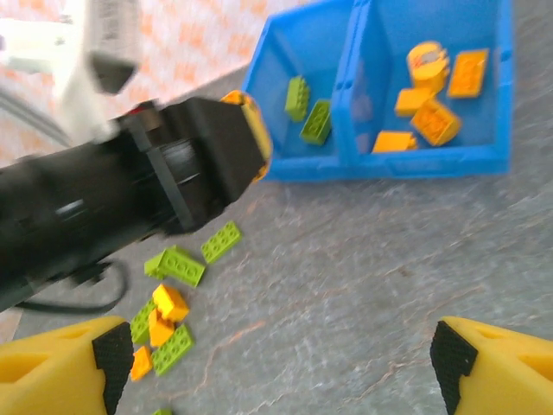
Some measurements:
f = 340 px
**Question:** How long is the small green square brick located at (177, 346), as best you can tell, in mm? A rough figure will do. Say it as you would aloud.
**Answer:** sixty-six millimetres

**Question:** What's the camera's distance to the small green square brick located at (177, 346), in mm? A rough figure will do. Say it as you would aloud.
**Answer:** four hundred forty-two millimetres

